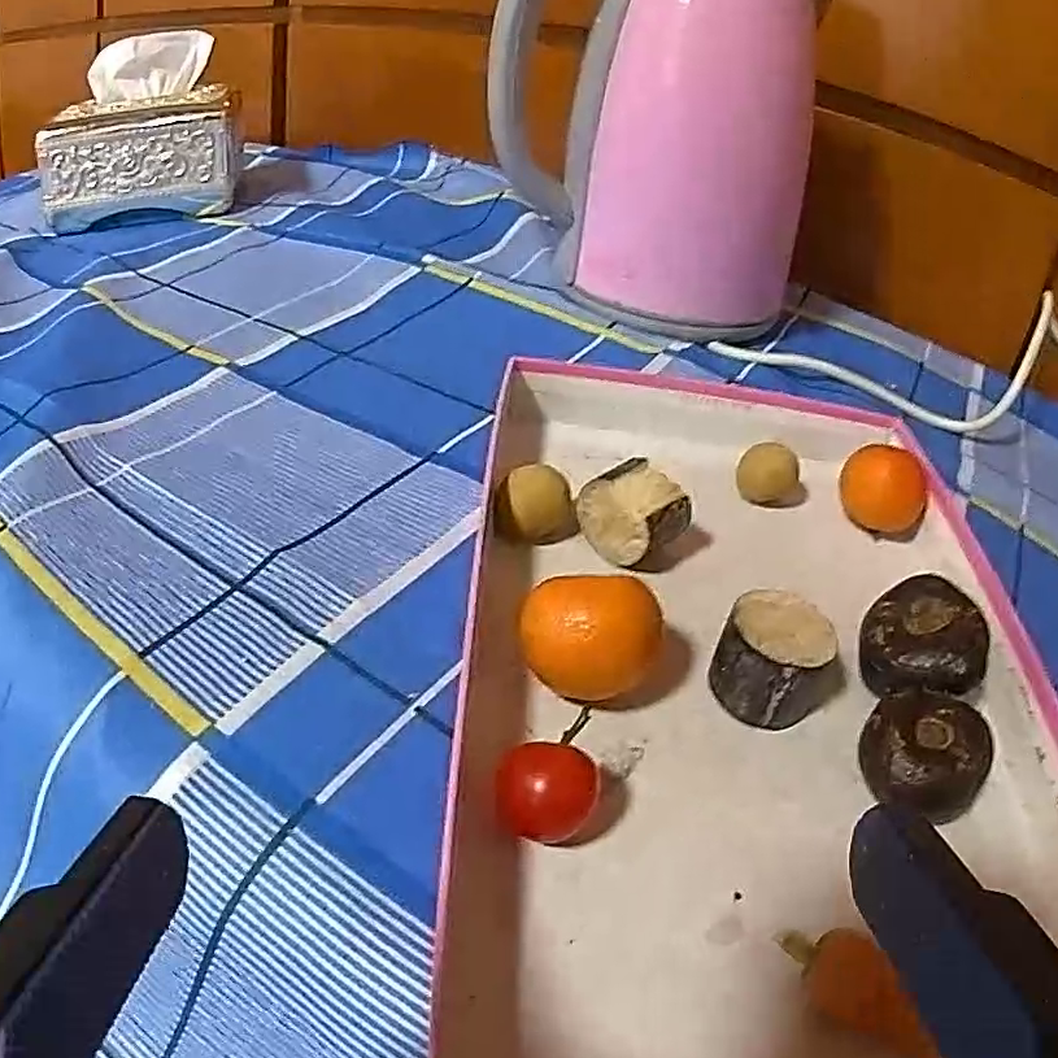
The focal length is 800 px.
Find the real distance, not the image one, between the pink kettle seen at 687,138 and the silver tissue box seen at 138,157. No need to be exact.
17 inches.

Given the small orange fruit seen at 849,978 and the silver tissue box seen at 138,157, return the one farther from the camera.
The silver tissue box.

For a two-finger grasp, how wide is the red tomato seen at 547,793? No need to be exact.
1 inch.

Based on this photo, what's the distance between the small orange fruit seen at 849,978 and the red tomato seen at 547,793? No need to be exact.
3 inches.

